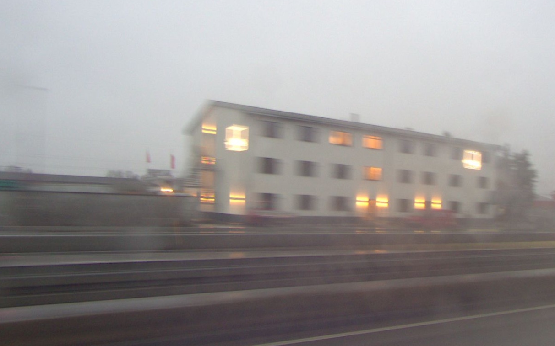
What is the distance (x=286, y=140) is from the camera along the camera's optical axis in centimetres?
3923

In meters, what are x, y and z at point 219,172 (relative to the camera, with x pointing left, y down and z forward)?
(5.18, 0.00, 41.79)

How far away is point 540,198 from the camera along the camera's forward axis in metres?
66.0

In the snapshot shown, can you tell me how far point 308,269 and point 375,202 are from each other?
38289mm

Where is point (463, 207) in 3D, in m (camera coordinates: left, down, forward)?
(-21.12, 3.70, 49.23)

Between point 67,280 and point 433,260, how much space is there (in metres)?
5.54

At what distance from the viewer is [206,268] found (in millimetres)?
5861

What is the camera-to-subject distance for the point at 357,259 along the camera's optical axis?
6.81 meters

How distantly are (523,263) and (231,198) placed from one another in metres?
31.5

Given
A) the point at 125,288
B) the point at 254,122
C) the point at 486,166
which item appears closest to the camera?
the point at 125,288

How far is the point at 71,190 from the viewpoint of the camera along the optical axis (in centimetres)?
2842

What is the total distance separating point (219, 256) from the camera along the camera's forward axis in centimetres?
667

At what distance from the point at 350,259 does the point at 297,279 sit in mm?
911

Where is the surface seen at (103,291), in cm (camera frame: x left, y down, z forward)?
(197, 131, 531)

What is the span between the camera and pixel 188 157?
164 feet

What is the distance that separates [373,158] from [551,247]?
34.3m

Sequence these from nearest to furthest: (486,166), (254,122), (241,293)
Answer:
1. (241,293)
2. (254,122)
3. (486,166)

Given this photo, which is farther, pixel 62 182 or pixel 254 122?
pixel 254 122

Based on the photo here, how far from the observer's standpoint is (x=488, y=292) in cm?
755

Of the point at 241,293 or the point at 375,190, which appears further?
the point at 375,190

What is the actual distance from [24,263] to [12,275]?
694 millimetres

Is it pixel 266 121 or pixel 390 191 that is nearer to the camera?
pixel 266 121

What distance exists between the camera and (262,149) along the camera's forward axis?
38.2 m
